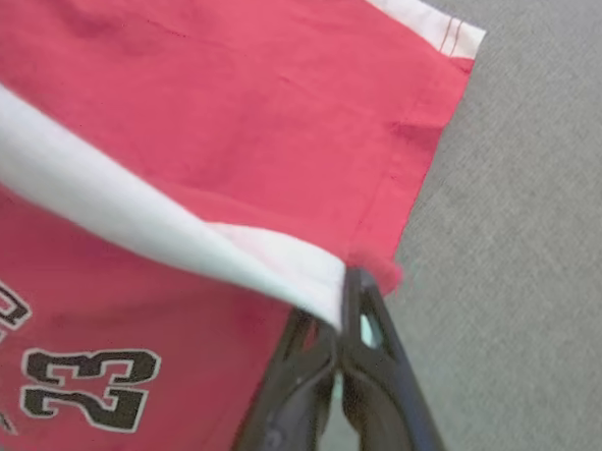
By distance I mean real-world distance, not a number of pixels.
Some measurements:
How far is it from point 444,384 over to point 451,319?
3.0cm

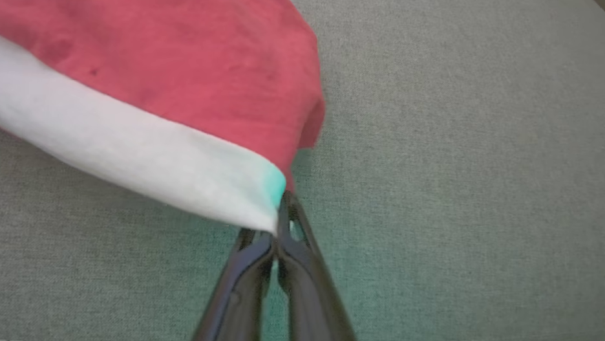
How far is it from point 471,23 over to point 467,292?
23.8cm

